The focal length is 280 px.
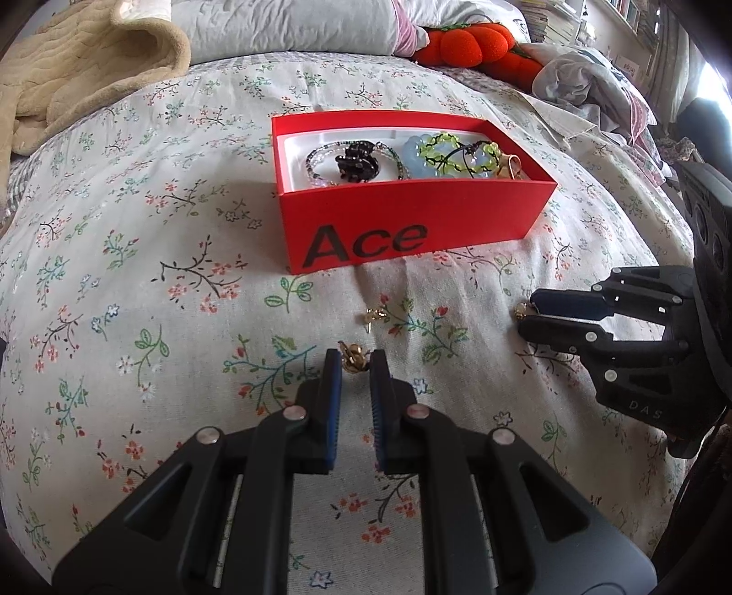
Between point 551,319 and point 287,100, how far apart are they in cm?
37.8

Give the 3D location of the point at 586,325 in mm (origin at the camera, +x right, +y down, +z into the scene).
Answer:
(126, 20, 112)

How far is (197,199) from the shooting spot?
0.588ft

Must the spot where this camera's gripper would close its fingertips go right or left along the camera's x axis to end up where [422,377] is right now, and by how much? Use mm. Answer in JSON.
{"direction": "right", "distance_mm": 34}

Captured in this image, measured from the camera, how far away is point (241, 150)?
21.7 cm

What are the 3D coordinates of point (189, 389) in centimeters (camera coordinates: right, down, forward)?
(-7.8, 4.8, 11.1)

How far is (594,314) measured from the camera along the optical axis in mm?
127

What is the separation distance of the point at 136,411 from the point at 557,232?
1.065 ft

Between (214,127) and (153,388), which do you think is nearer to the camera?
(153,388)

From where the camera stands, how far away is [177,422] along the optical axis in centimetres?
10.1

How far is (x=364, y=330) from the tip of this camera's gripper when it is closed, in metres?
0.019

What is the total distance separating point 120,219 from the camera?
0.164 metres

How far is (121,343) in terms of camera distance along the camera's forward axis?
0.367 ft

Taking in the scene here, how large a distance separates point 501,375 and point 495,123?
0.441 metres

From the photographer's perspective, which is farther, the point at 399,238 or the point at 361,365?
the point at 399,238

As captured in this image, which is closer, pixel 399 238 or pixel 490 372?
pixel 490 372

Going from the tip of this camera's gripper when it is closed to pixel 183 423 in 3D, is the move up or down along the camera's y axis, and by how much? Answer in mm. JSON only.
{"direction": "down", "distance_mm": 27}

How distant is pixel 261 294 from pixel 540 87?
2.665 ft

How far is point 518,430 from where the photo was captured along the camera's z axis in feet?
0.347

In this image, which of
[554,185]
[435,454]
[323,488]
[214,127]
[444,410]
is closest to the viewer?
[435,454]

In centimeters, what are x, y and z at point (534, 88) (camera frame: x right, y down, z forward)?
(47.6, -52.7, 48.1)

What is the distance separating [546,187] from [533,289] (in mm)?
69

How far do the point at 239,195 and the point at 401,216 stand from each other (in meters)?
0.120

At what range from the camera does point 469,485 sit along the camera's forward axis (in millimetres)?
49

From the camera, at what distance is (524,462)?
0.052 m

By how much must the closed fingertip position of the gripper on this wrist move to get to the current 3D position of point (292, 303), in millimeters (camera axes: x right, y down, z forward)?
(-32, -27, 14)

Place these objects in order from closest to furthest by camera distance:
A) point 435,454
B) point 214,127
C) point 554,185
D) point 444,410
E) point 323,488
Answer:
point 435,454 < point 323,488 < point 444,410 < point 554,185 < point 214,127
